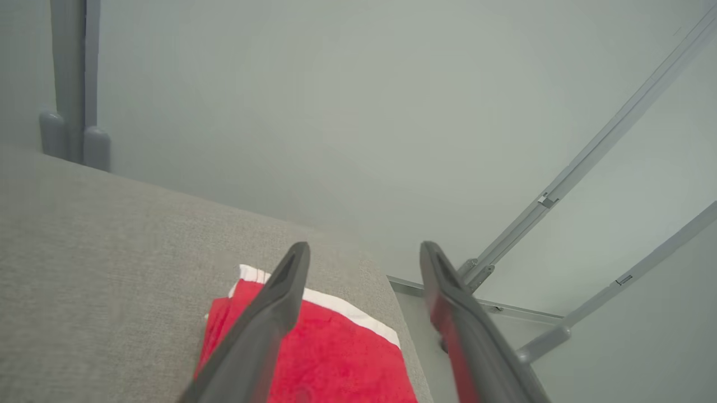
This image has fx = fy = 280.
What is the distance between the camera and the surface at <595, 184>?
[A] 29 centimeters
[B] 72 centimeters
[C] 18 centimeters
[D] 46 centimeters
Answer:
[B] 72 centimeters
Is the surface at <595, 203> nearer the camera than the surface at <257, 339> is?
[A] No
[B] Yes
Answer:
[A] No
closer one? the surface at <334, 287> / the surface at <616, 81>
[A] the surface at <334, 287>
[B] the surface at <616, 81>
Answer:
[A] the surface at <334, 287>
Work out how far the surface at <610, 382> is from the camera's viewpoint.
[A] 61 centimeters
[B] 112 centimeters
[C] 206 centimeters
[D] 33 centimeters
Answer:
[A] 61 centimeters
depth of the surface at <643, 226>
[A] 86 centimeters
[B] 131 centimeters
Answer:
[A] 86 centimeters
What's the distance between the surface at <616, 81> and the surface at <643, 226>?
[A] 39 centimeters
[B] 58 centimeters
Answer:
[B] 58 centimeters
